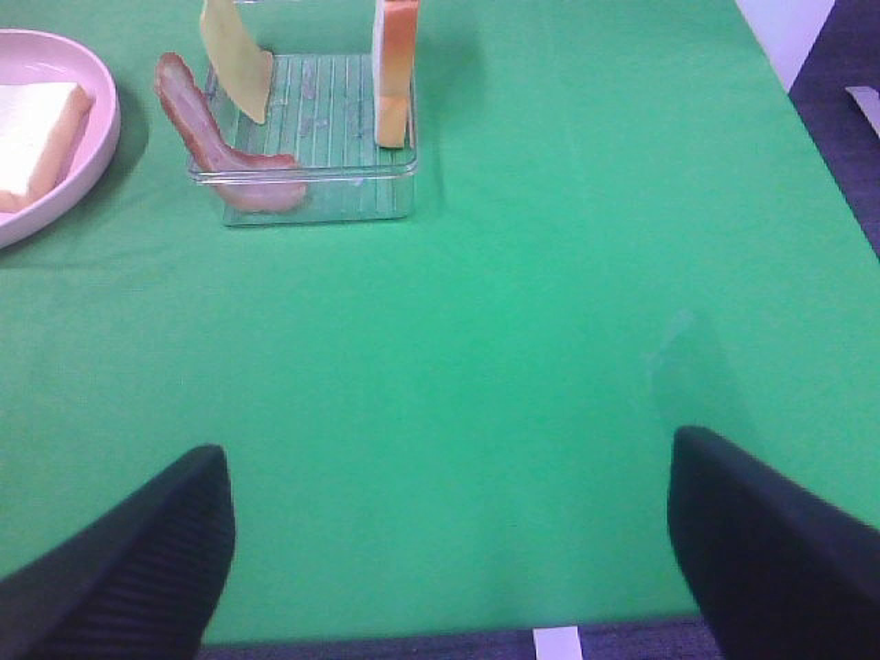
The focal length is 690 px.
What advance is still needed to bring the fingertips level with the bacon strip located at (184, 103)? approximately 30.8cm
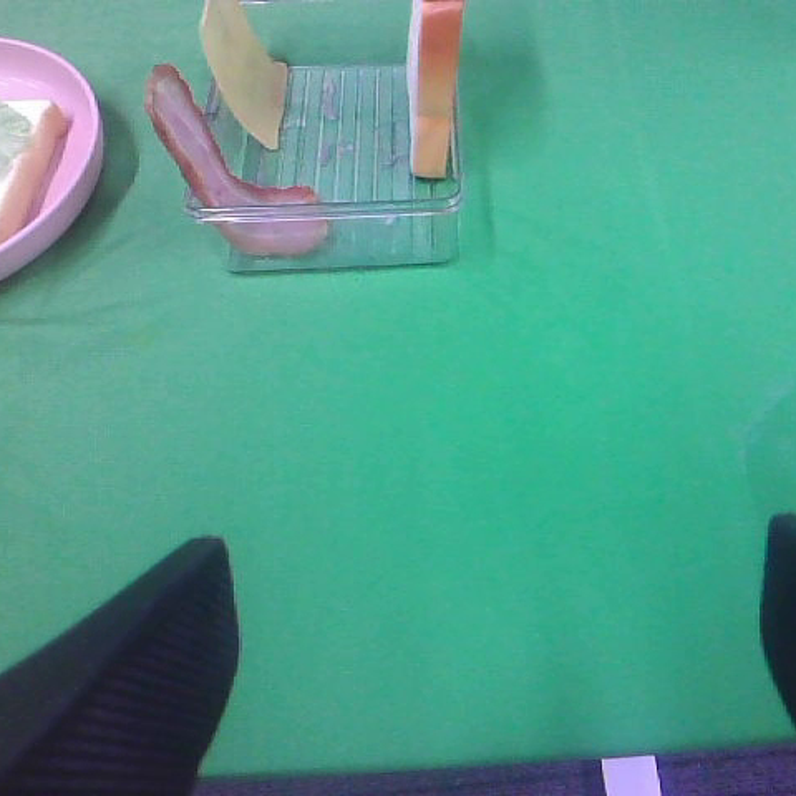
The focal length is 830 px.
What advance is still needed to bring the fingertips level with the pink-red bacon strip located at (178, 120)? approximately 30.7cm
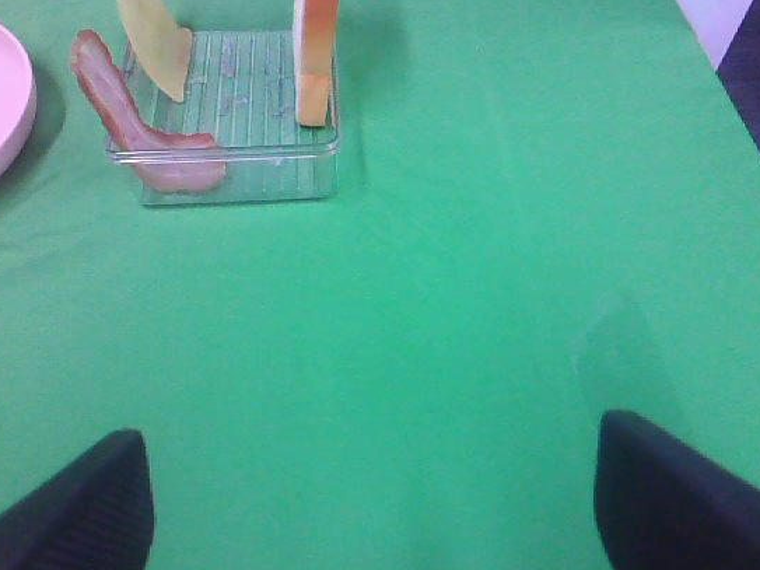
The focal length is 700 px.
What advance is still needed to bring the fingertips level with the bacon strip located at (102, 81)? approximately 30.8cm
